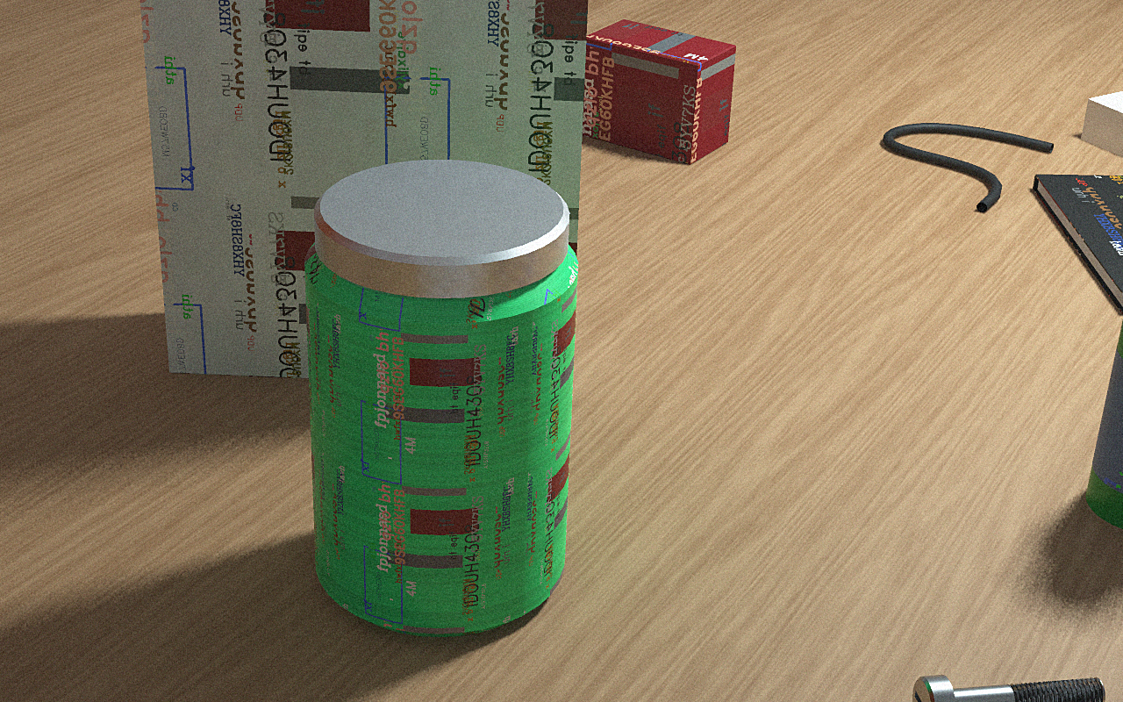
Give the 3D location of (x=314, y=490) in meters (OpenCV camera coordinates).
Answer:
(-0.085, 0.048, 0.599)

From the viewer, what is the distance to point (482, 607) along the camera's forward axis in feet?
1.93

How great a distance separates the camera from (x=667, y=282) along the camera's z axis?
85.0 cm

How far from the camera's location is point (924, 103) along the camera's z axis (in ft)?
3.57

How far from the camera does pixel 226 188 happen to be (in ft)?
2.33

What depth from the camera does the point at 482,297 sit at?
0.54 m

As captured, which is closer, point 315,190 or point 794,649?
point 794,649

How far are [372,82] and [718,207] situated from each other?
0.29m

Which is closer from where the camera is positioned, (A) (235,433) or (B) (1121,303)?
(A) (235,433)

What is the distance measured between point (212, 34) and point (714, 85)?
1.227ft

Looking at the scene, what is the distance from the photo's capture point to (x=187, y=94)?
69.2cm

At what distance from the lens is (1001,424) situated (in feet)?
2.43

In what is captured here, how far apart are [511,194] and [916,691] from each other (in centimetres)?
20.8

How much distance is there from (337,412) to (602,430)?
0.601 feet

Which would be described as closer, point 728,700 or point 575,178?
point 728,700

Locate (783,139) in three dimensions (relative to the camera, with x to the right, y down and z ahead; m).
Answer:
(0.131, -0.124, 1.025)

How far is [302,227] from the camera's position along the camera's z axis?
0.72 metres
